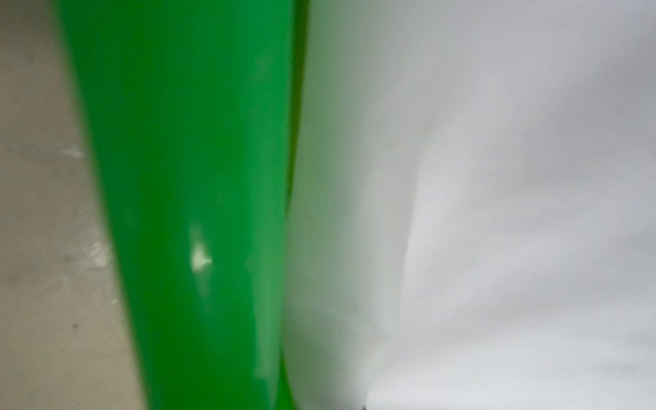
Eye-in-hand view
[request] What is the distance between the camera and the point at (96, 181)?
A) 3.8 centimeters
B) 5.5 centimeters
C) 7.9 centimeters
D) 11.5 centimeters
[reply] D
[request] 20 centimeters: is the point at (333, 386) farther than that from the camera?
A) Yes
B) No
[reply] B
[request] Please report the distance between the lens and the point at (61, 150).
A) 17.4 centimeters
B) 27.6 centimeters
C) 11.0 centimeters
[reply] C
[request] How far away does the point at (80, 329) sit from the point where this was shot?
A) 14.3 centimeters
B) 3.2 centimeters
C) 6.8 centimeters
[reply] A
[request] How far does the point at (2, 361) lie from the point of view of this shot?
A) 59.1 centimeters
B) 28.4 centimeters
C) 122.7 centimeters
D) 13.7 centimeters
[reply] D
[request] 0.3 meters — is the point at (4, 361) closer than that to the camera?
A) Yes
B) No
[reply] A
